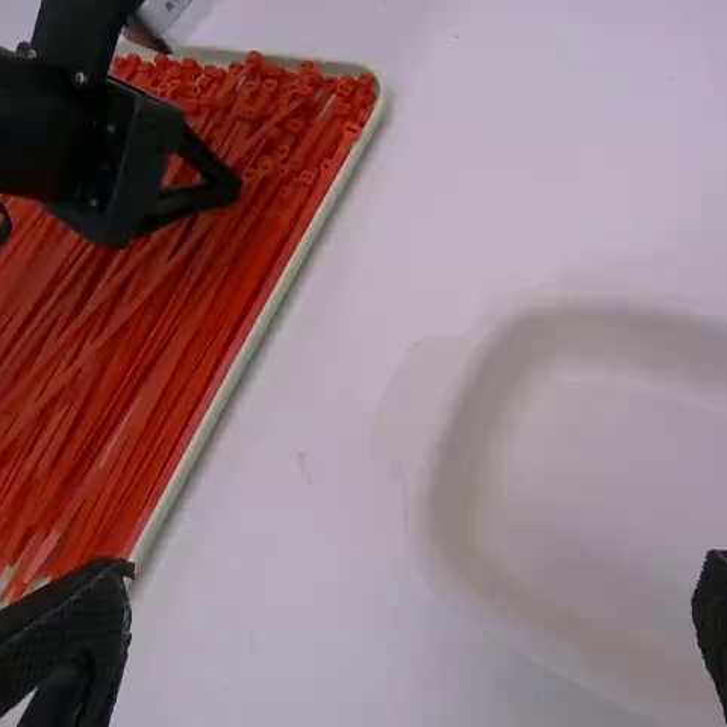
Q: How far apart are the jaw tips and the pale tray at x=153, y=336?
A) 18.6 centimetres
B) 42.6 centimetres
C) 64.5 centimetres
D) 28.1 centimetres
A: D
Q: For the white dish at x=653, y=470, what's the left/right correction for the gripper?
A) left 10.0 centimetres
B) right 10.0 centimetres
A: B
Q: In gripper-forward terms, how far away is the white dish at x=653, y=470 from the tips?
A) 13.6 centimetres
B) 28.6 centimetres
A: A
